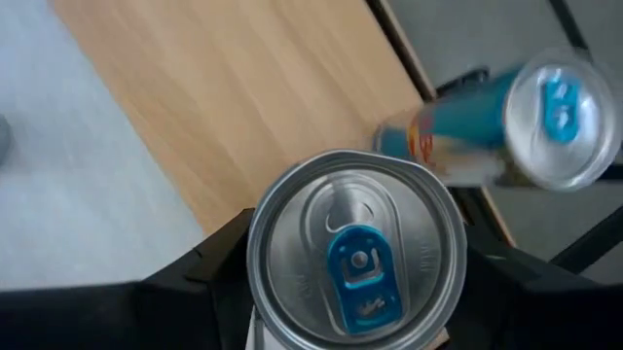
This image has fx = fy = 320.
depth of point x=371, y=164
7.7 centimetres.
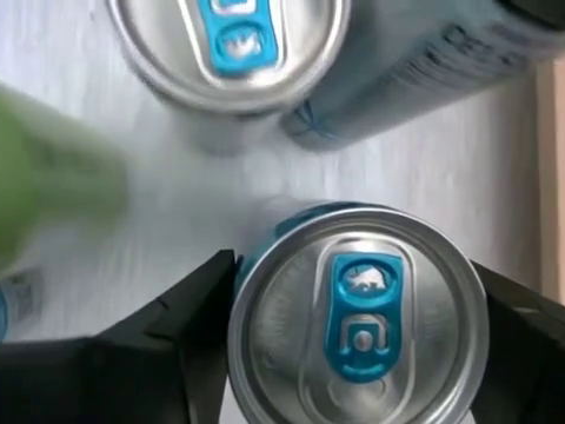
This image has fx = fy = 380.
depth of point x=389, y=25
9.1 centimetres.
